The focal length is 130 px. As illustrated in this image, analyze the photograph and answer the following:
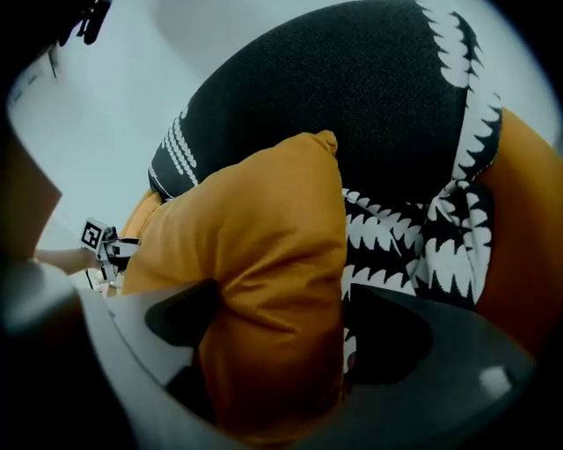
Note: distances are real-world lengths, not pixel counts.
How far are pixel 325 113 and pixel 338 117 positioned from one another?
0.048 ft

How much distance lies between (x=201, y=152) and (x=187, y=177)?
186 mm

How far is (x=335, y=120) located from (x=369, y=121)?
0.121ft

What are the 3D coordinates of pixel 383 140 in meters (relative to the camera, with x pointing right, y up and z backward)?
(0.111, 0.088, -0.110)

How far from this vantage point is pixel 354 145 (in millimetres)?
131

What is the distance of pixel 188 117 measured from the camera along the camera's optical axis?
21.7cm

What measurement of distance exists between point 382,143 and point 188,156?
16.97 inches

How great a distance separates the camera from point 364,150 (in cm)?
12.9

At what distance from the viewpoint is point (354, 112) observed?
0.355 feet

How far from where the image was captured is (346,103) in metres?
0.105

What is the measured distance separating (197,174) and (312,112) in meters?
0.364

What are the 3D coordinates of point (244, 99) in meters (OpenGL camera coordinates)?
(-0.054, 0.178, -0.151)

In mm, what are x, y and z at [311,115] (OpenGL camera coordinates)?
(36, 125, -132)

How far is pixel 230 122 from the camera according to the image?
7.36 inches

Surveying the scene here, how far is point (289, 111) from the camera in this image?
13.9cm

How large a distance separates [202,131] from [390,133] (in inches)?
12.68

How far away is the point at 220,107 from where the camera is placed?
174mm

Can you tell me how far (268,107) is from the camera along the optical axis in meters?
0.146
